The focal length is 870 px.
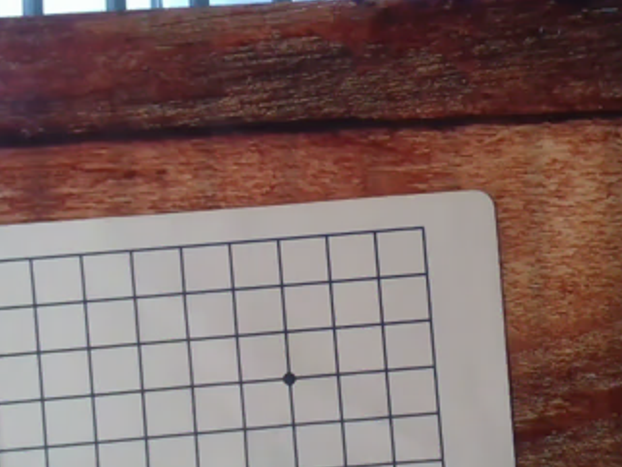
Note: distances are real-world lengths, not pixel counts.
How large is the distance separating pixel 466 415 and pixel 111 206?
0.200m

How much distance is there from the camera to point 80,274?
17.04 inches

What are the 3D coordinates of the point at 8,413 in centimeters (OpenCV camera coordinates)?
(-14.5, 8.7, 43.1)

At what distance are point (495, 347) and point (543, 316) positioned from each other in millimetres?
28

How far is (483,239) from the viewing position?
422mm

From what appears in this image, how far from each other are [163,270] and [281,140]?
0.085m

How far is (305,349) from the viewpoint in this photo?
0.425 metres

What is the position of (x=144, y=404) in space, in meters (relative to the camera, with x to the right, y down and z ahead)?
(-0.080, 0.083, 0.428)

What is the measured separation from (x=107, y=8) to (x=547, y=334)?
26.6 centimetres

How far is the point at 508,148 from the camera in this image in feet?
1.391

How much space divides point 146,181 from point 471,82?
0.166 metres

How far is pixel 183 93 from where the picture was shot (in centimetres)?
43.5

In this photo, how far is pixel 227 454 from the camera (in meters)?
0.424

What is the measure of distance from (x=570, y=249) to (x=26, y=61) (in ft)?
0.916

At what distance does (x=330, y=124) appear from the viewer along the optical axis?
43.0 cm

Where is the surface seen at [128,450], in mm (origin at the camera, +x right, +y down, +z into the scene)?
(-88, 105, 427)

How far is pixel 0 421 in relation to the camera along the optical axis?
1.415 feet

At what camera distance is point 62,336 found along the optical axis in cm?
43.2
